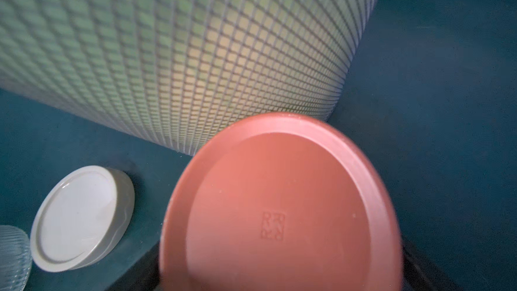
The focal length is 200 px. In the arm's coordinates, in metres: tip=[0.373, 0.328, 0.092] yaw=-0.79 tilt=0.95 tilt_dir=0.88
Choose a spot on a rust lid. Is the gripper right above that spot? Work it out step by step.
Rust lid: at (281, 212)
Where the gripper would land: (277, 232)
Gap right in the picture ≈ 0.006 m
Gap up in the picture ≈ 0.006 m
Picture right, in the arm's axes = (cos(yaw), sin(yaw)) = (cos(-0.79), sin(-0.79)) = (0.704, -0.710)
Picture up, in the arm's axes = (-sin(yaw), cos(yaw)) = (0.710, 0.704)
Move = gap right × picture right + gap up × picture up = 0.006 × (0.704, -0.710) + 0.006 × (0.710, 0.704) = (0.008, 0.000) m
Goal = tip + move = (0.373, 0.328) + (0.008, 0.000) = (0.381, 0.328) m
Length of the move = √(0.008² + 0.000²) = 0.008 m
Lined up (within 0.02 m)? 0.008 < 0.02, so yes
